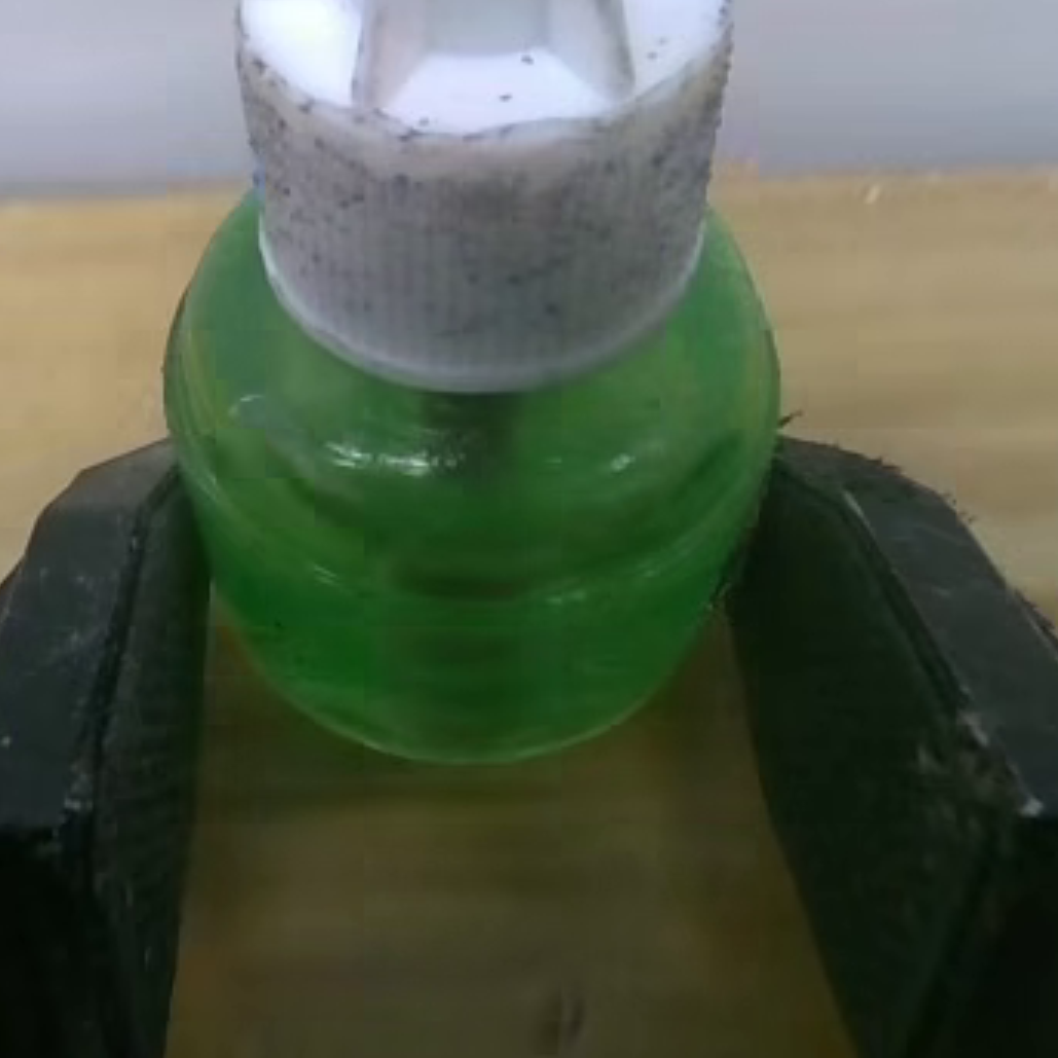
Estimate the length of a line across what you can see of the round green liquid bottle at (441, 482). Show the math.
Actual span: about 3.7 cm
Edges: (182, 470), (758, 497)
Span in pixels = sqrt((758 - 182)^2 + (497 - 470)^2) = 577 px
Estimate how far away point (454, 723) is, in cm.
7.9
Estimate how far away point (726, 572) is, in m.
0.08
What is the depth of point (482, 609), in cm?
7.1
